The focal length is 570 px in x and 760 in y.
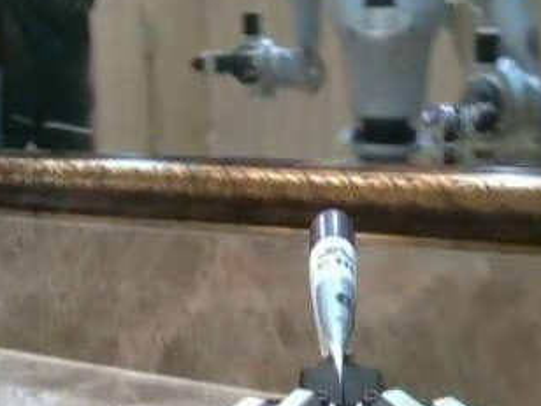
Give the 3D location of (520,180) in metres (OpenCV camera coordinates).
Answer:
(0.207, -0.014, 0.457)

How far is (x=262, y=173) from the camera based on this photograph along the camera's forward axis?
536 mm

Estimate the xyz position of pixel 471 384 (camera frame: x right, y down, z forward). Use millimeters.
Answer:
(184, 124, 508)

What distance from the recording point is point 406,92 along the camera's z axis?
4.475 ft

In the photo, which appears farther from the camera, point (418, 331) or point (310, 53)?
point (310, 53)

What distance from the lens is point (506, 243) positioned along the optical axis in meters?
0.48

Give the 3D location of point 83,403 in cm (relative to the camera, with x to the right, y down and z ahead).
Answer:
(-18.8, 15.2, 59.2)

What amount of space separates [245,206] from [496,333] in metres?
0.25

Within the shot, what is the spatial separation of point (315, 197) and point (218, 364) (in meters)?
0.18

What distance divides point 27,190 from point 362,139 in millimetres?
943

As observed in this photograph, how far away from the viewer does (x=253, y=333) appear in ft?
1.90

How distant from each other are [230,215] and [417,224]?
0.18 m

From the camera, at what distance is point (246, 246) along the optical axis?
568mm

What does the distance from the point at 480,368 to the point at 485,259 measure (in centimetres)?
7.6

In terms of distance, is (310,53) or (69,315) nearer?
(69,315)

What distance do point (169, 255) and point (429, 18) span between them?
0.92 meters

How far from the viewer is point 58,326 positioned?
2.181 feet

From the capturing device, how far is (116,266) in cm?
62.7

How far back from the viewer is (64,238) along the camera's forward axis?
64.7 centimetres

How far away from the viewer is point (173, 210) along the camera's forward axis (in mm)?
592

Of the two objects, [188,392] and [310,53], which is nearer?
[188,392]
